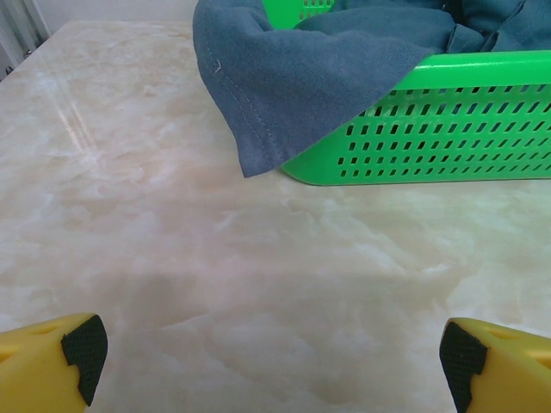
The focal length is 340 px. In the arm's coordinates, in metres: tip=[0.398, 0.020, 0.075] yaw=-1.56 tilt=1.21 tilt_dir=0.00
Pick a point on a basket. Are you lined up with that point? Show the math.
Basket: at (467, 116)
Where the gripper would land if lowered straight down: (268, 396)
Gap right in the image ~ 0.097 m
Gap up in the image ~ 0.108 m
Image right, in the arm's axes = (cos(yaw), sin(yaw)) = (cos(-1.56), sin(-1.56)) = (0.011, -1.000)
Image up, in the arm's axes = (-sin(yaw), cos(yaw)) = (1.000, 0.011)
Move = gap right * image right + gap up * image up = 0.097 * (0.011, -1.000) + 0.108 * (1.000, 0.011) = (0.109, -0.096) m
New position = tip + move = (0.398, 0.020) + (0.109, -0.096) = (0.507, -0.076) m
Distance to move = sqrt(0.109**2 + (-0.096)**2) = 0.145 m
Lined up (within 0.02 m)? 0.145 >= 0.02, so no
